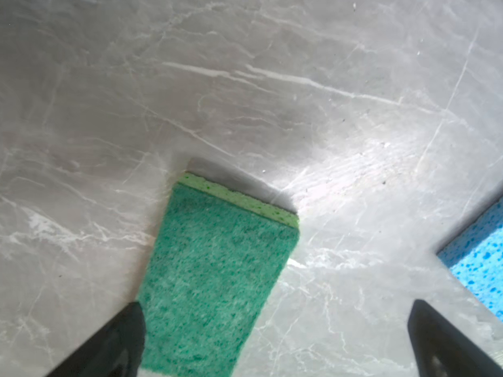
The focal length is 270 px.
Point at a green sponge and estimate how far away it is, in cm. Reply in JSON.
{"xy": [226, 241], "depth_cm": 14.5}
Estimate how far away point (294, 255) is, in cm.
17.0
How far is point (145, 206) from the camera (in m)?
0.154
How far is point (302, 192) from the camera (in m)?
0.158
